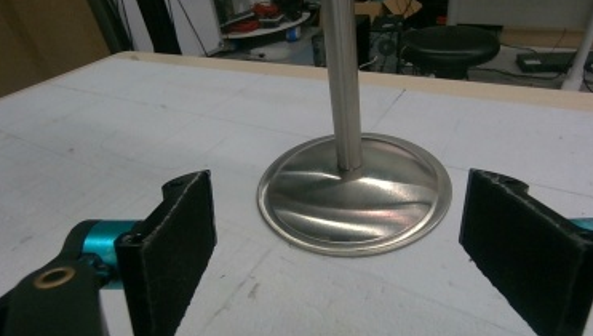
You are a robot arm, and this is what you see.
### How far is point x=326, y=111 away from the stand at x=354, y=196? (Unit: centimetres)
15.2

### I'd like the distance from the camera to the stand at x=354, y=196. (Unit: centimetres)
24.5

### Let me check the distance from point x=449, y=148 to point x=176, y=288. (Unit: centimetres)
26.5

